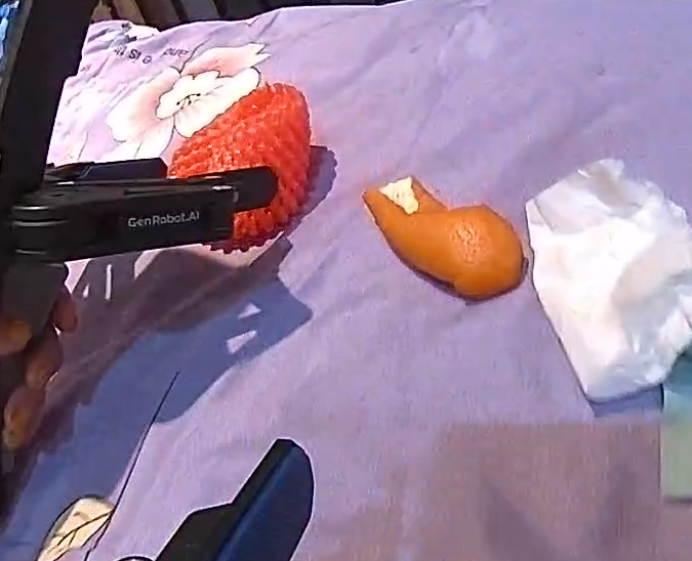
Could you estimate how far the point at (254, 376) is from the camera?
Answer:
243 mm.
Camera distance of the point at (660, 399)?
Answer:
173 mm.
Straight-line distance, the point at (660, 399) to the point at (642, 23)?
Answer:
214 mm.
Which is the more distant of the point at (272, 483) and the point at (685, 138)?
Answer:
The point at (685, 138).
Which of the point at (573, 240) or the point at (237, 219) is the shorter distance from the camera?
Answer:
The point at (573, 240).
